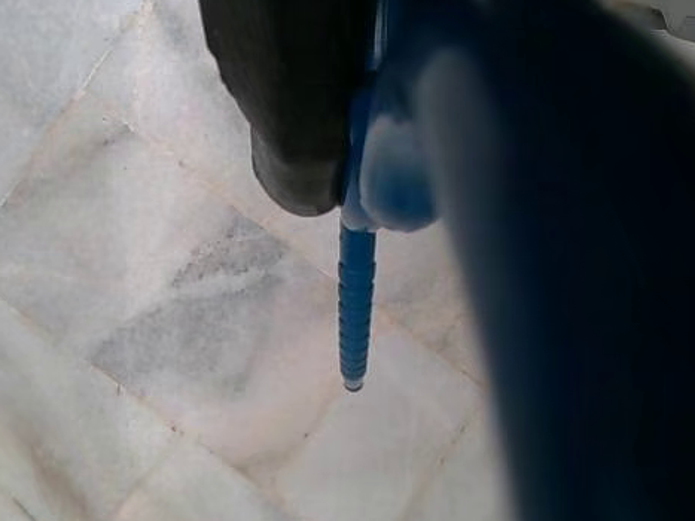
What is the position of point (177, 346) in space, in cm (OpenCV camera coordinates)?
(-19.0, 9.6, 65.6)

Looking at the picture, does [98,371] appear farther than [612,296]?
Yes

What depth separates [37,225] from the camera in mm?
639

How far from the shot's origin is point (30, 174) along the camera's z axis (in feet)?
2.077

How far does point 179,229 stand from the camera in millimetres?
640

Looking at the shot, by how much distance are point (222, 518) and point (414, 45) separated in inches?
27.75

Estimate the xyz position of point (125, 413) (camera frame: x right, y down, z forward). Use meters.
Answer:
(-0.254, 0.175, 0.665)

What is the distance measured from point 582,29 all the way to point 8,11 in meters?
0.706

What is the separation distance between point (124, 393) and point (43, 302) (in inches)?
5.38

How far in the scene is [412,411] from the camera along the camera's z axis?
669 millimetres

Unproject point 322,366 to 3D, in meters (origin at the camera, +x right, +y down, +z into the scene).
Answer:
(-0.028, 0.118, 0.661)

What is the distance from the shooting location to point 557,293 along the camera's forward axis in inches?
3.18

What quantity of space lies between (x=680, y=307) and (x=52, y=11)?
0.704 meters

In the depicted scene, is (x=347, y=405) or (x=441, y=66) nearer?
(x=441, y=66)

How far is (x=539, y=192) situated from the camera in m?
0.082

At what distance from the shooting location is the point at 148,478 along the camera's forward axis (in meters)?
0.675

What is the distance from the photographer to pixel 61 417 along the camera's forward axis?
66.5 cm

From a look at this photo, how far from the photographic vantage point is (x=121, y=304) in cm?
64.9

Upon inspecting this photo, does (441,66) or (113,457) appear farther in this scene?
(113,457)

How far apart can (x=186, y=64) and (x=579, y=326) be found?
618 millimetres
